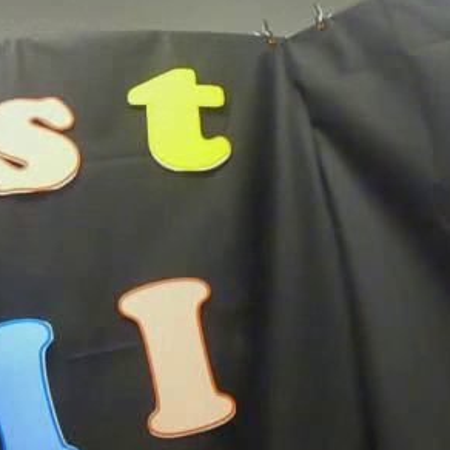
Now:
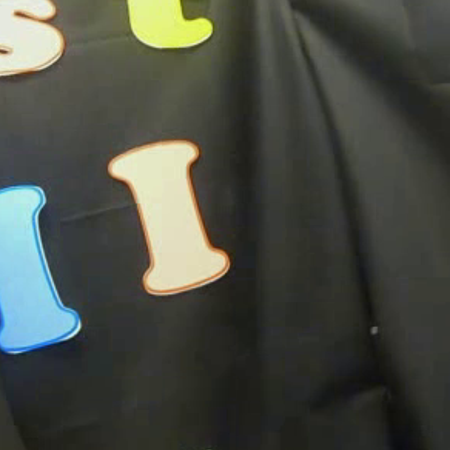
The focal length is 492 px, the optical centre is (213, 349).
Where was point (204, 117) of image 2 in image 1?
[218, 249]
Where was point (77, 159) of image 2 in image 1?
[88, 291]
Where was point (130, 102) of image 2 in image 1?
[144, 230]
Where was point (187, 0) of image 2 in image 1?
[206, 114]
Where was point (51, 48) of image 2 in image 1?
[67, 164]
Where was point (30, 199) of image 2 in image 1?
[37, 334]
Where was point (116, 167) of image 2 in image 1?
[126, 304]
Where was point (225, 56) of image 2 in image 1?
[243, 179]
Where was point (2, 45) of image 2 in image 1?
[17, 157]
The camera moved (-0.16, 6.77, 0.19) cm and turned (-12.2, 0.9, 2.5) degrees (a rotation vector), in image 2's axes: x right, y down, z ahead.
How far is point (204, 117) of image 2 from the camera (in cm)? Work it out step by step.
Same point in image 1: (218, 249)
Lens distortion: too large to triangulate
Depth ≈ 57.5 cm
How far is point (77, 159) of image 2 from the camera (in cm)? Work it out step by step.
Same point in image 1: (88, 291)
Lens distortion: too large to triangulate
Depth ≈ 53.7 cm
